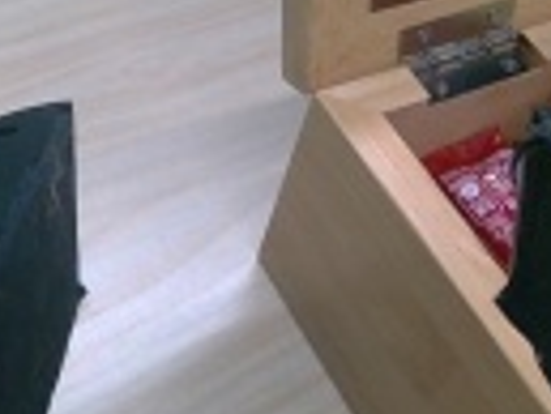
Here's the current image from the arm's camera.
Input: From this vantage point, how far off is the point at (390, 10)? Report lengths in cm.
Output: Roughly 22.5 centimetres.
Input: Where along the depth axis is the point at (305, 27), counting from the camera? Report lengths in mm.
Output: The depth is 216 millimetres.
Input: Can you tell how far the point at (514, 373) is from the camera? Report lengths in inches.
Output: About 7.4 inches from the camera.
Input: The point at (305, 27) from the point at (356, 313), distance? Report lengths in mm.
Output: I'd say 73 millimetres.
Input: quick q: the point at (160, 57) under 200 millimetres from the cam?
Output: Nope.
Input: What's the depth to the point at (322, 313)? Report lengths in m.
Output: It's about 0.255 metres away.
